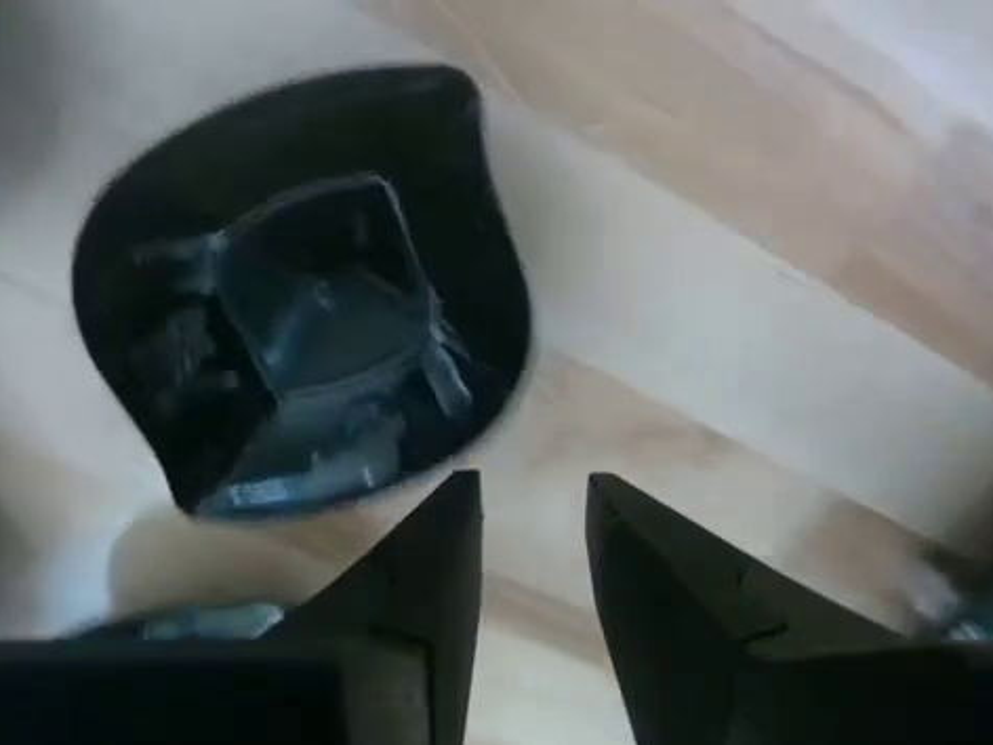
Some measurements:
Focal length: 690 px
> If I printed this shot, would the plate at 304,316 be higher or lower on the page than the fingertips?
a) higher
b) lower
a)
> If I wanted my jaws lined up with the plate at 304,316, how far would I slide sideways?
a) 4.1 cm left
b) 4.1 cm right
a)
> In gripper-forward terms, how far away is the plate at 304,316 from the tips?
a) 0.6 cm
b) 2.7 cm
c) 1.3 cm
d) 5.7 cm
b)
